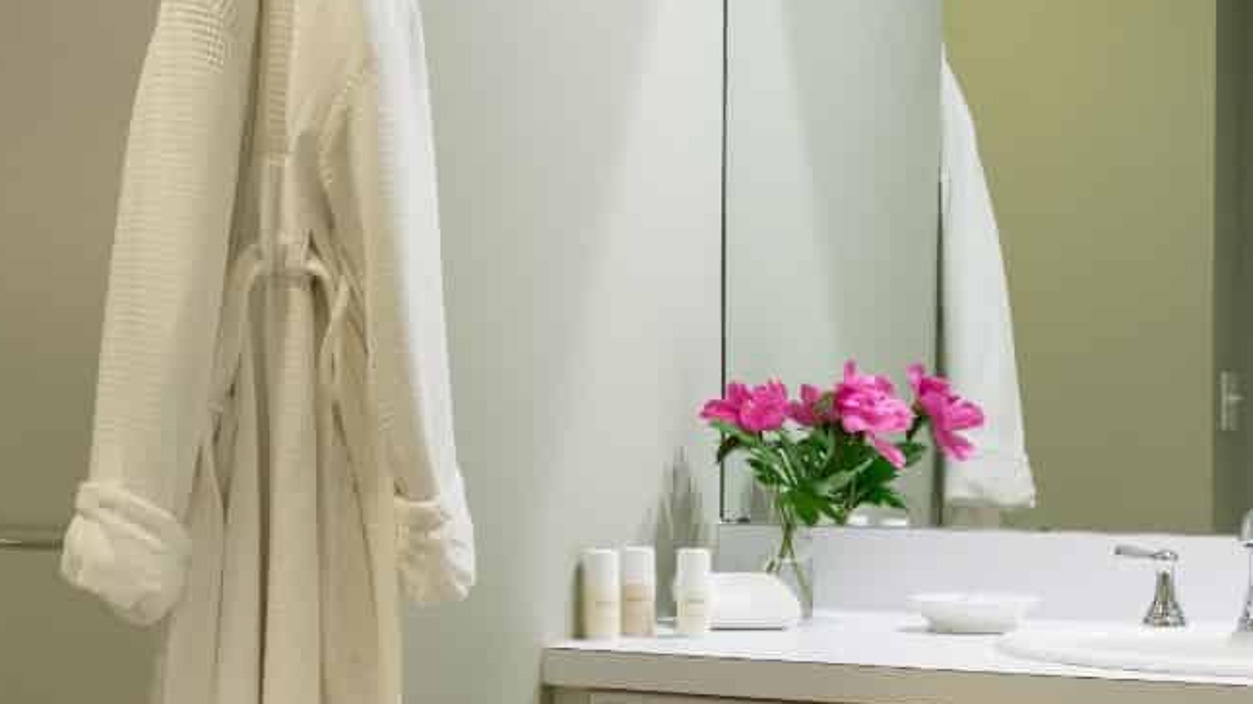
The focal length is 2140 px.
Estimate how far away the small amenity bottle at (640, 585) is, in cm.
244.5
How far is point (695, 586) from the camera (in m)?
2.45
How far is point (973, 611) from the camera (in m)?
2.48
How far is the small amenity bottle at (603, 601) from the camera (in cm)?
240.8
